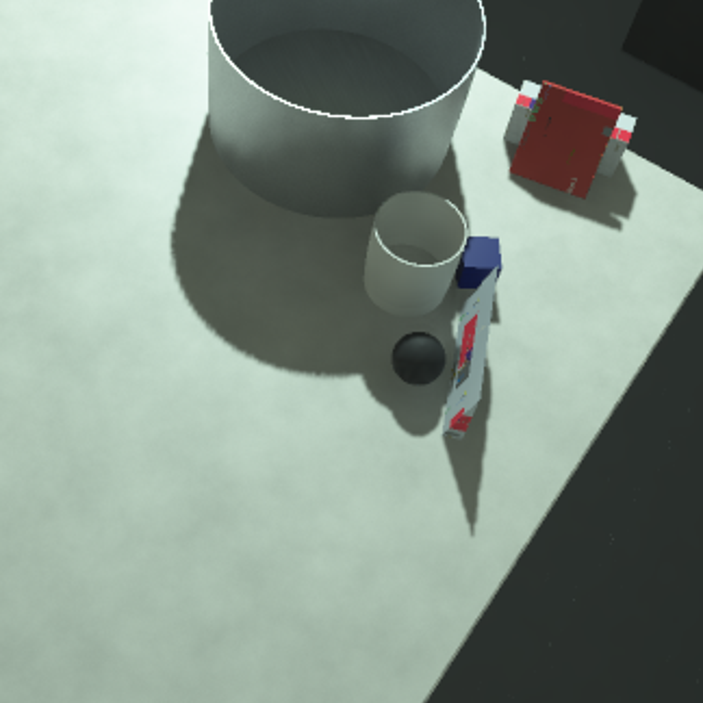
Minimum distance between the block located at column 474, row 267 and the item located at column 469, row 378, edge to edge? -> 18 mm
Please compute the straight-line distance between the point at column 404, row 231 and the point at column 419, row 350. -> 128 mm
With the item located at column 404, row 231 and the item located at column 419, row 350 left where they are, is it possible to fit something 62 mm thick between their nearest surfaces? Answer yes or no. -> No
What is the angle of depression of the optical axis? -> 58°
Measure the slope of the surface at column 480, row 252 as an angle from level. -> 0°
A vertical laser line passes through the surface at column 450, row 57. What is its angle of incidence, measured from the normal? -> 88°
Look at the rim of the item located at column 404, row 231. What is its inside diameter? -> 71 mm
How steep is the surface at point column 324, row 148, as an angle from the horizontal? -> 89°
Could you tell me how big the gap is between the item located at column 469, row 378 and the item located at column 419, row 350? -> 12 mm
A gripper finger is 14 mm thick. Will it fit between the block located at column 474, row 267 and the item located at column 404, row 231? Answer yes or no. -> No
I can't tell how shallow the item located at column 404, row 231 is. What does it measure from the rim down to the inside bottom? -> 70 mm
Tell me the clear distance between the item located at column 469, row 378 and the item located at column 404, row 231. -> 16 mm
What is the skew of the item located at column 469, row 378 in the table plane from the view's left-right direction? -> 80°
